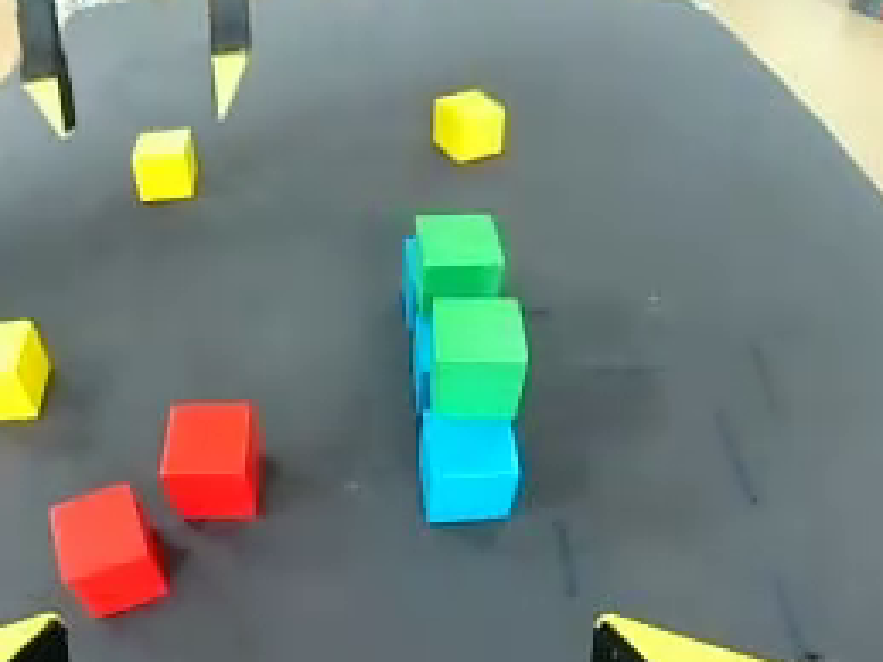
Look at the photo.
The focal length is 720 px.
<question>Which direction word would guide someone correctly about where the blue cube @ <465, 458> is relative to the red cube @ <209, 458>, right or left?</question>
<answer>Right.</answer>
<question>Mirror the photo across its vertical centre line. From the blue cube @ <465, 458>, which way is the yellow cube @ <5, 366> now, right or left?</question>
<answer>Right.</answer>
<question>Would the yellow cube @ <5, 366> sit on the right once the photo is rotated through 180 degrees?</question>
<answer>Yes.</answer>
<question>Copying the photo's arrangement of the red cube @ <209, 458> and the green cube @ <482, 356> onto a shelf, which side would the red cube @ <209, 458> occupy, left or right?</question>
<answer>Left.</answer>
